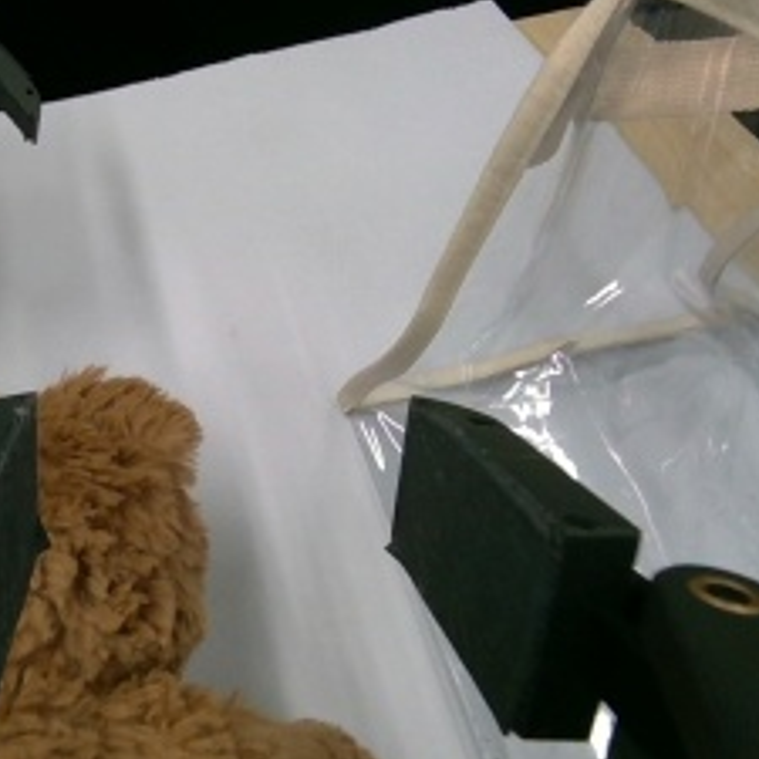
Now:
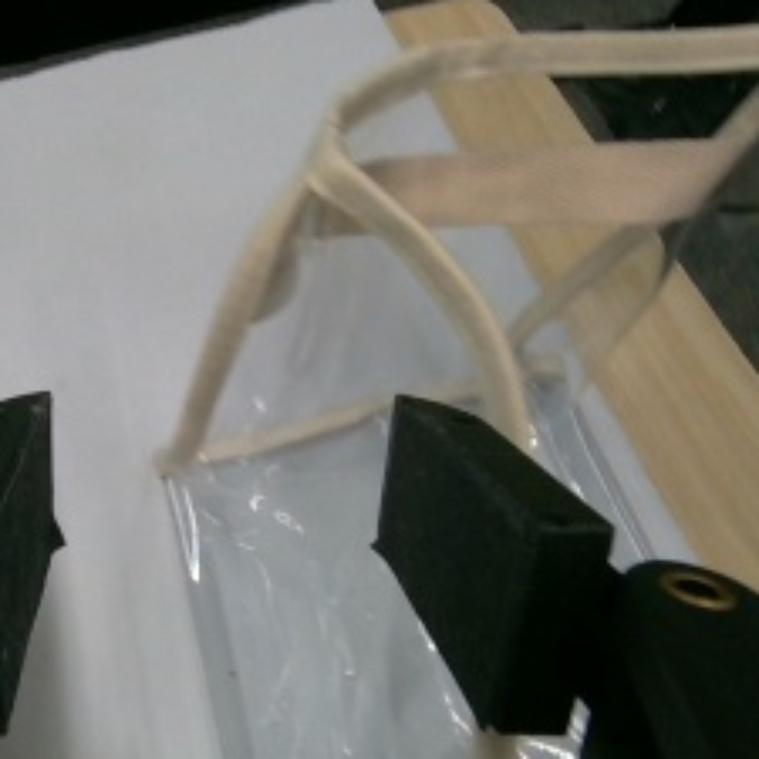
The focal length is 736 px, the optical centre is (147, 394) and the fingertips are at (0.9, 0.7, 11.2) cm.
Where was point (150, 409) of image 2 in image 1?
[325, 355]
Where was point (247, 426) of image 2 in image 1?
[456, 357]
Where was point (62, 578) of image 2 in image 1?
[254, 513]
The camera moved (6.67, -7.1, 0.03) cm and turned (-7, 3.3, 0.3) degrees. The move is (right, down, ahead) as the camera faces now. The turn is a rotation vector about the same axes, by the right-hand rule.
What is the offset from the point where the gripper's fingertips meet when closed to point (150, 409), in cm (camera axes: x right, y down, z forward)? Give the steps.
Match in image 1: (325, 355)
Lens distortion: small
Corrected for the turn = (325, 355) rotated by (7, -3.3, -0.3) degrees = (282, 264)
Parallax in y = 264 - 409 = -145 px
Pixels from centre = 264 - 394 = -130 px
Depth = (focal length · move down - pixels from centre · move ahead) / parallax = (736 · (-7.1) - (-130) · 0.03) / (-145) = (-5225.6 - (-3.9)) / (-145) = -5221.7 / (-145) = 36.0 cm
Right of the camera = (x - centre x) · depth / focal length = (150 - 147) · 36.0 / 736 = 0.1 cm
Down from the camera = (y - centre y) · depth / focal length = (409 - 394) · 36.0 / 736 = 0.7 cm
From the fingertips = (right, down, depth) - fingertips = (0.1, 0.7, 36.0) - (0.9, 0.7, 11.2) = (-0.8, 0.0, 24.8) cm
Is that point where the fingertips would close? no
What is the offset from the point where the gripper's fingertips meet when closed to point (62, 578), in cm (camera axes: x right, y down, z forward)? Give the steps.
Match in image 1: (254, 513)
Lens distortion: small
Corrected for the turn = (254, 513) rotated by (7, -3.3, -0.3) degrees = (210, 421)
Parallax in y = 421 - 578 = -157 px
Pixels from centre = 421 - 394 = 27 px
Depth = (focal length · move down - pixels from centre · move ahead) / parallax = (736 · (-7.1) - 27 · 0.03) / (-157) = (-5225.6 - 0.81) / (-157) = -5226.41 / (-157) = 33.3 cm
Right of the camera = (x - centre x) · depth / focal length = (62 - 147) · 33.3 / 736 = -3.8 cm
Down from the camera = (y - centre y) · depth / focal length = (578 - 394) · 33.3 / 736 = 8.3 cm
From the fingertips = (right, down, depth) - fingertips = (-3.8, 8.3, 33.3) - (0.9, 0.7, 11.2) = (-4.7, 7.6, 22.1) cm
Is that point where the fingertips would close? no
